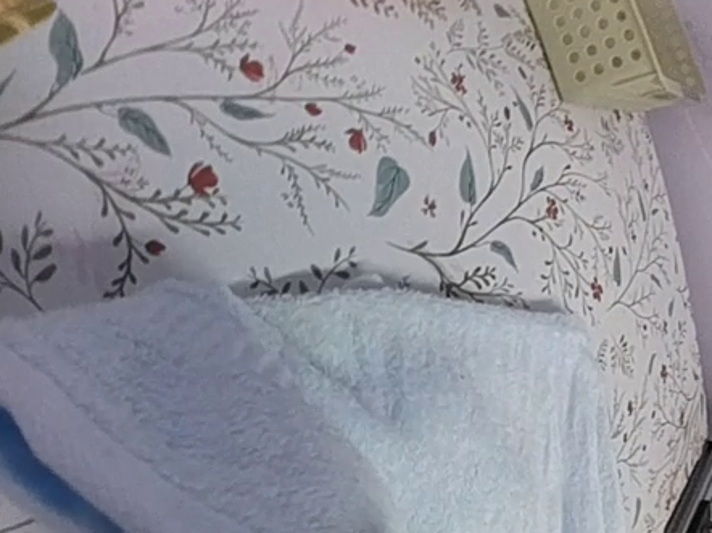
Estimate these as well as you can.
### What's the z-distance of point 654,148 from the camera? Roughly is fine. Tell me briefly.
539 mm from the camera.

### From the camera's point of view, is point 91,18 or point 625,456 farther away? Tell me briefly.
Looks like point 625,456.

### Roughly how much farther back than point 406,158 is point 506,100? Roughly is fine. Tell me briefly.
Around 74 mm deeper.

